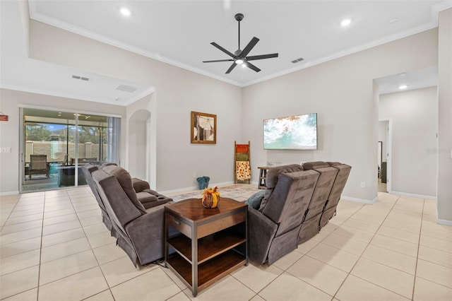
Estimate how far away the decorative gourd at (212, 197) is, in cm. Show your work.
Opposite edges: (211, 187), (211, 208)
Physical size ≈ 20.9 cm
Size in the image = 208 − 187 = 21 px
Focal length ≈ 200 px
Distance = focal length × physical size ÷ size in the image = 200 × 20.9 ÷ 21 = 199.0 cm
